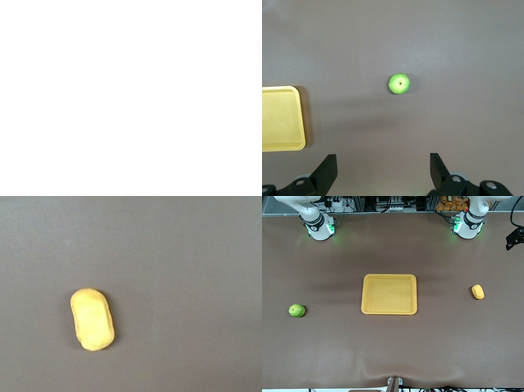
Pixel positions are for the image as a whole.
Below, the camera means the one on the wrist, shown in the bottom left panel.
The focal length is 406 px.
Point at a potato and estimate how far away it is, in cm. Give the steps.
Position in the image: (92, 319)
Edge pixels: (86, 288), (99, 350)
Apparent size = sqrt((99 - 86)^2 + (350 - 288)^2) = 63 px
Physical size: about 9.1 cm
Distance from the camera = focal length * physical size / apparent size = 406 * 9.1 / 63 = 58.6 cm
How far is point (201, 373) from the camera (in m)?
0.633
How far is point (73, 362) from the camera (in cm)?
63.4
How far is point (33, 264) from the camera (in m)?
0.602
